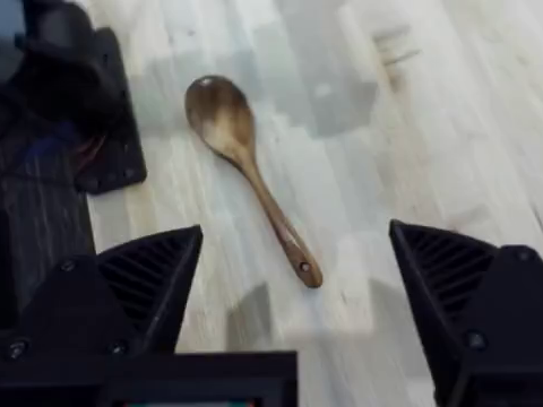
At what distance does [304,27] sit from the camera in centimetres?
48.5

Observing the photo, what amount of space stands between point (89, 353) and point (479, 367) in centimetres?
11.3

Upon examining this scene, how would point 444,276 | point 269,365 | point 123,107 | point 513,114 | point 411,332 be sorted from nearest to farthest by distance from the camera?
point 269,365, point 444,276, point 411,332, point 513,114, point 123,107

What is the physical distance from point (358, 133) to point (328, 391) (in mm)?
264

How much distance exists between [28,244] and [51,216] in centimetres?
13.9

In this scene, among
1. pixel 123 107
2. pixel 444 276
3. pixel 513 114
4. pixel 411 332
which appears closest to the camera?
pixel 444 276

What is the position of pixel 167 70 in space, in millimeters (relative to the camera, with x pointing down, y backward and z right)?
(-157, -493, -122)

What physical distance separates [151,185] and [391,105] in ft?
0.918

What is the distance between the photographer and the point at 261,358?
108 millimetres

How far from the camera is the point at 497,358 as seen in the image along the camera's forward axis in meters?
0.117

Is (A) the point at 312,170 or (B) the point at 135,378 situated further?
(A) the point at 312,170

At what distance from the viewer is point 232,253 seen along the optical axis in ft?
1.425

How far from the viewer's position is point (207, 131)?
44.4 centimetres

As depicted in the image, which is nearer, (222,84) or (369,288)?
(369,288)

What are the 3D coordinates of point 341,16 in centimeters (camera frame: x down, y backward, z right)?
(-22.2, -48.3, 8.2)

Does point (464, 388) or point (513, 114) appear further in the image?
point (513, 114)

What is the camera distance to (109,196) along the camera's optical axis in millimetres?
464

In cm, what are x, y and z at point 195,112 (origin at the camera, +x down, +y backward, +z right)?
(-9.8, -44.9, -8.2)

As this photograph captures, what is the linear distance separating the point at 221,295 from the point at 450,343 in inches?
12.66

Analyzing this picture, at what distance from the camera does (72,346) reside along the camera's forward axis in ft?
0.423

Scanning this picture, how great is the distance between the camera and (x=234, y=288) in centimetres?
42.6

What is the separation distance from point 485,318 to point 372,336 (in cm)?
28.6

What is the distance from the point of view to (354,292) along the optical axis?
41.1 cm
